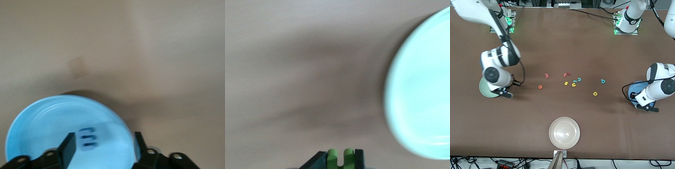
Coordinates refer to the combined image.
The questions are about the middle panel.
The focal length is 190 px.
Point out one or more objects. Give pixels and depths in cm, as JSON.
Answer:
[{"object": "green plate", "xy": [447, 79], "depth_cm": 22.5}]

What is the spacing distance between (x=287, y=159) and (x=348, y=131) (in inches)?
3.64

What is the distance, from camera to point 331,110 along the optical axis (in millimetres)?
235

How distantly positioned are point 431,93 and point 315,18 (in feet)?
0.541

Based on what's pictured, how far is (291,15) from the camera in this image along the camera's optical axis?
0.660 feet

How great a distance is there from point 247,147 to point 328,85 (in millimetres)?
133

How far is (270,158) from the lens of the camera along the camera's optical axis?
0.826 ft

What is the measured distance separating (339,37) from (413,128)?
0.492 ft

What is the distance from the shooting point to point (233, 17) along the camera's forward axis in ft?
0.654

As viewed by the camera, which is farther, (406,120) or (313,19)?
(406,120)

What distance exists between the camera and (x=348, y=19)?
20.4cm

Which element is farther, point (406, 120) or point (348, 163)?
point (406, 120)

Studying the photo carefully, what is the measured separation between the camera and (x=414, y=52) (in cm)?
20.9

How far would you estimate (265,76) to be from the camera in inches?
8.62

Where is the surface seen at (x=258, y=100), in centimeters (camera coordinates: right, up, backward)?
(-9.3, -1.9, -22.7)

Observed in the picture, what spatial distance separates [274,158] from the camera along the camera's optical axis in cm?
25.2

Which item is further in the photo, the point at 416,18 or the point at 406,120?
the point at 406,120

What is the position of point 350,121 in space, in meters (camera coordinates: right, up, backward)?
(0.017, -0.048, -0.241)
